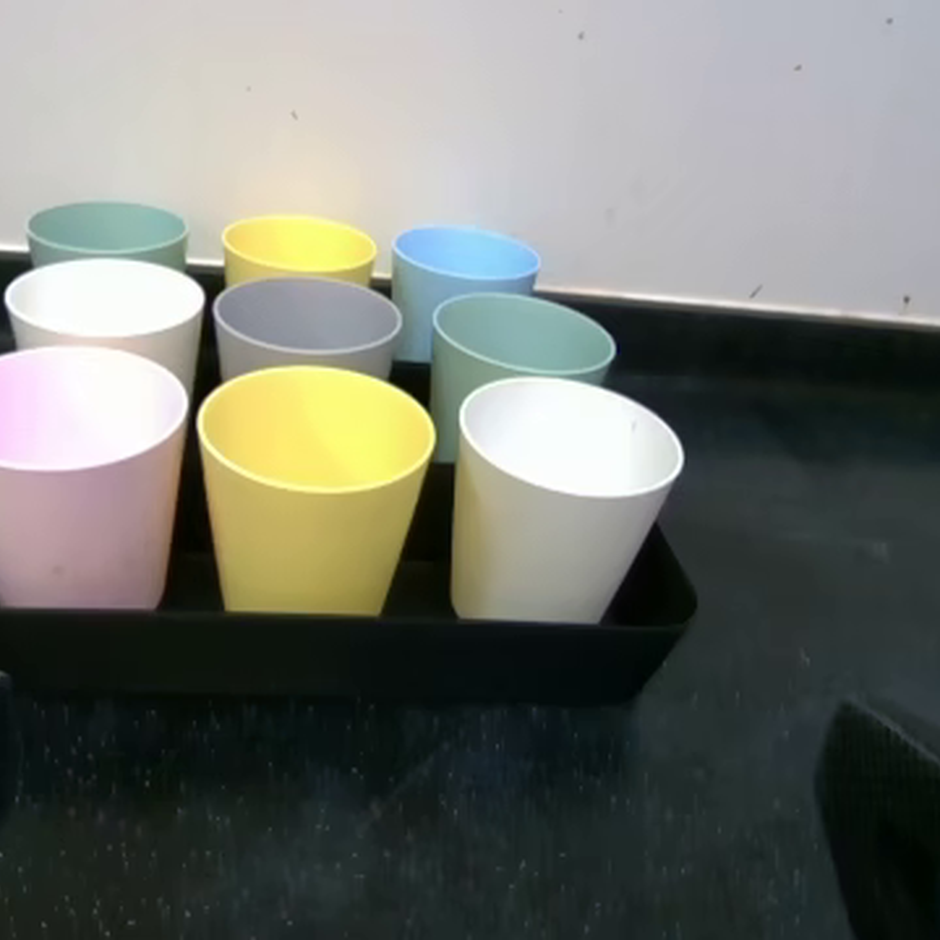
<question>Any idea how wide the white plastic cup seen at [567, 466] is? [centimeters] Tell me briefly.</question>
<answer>Somewhere near 6.1 cm.</answer>
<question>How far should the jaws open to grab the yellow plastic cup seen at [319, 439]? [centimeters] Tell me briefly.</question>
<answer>6.2 cm or so.</answer>
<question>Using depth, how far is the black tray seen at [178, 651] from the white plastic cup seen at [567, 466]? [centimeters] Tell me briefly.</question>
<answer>Close to 14.8 cm.</answer>
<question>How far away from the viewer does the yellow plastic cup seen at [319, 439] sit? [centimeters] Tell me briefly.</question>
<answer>29.1 cm from the camera.</answer>
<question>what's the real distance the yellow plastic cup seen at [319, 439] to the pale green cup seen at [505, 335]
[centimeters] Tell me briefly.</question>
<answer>Just about 11.5 cm.</answer>
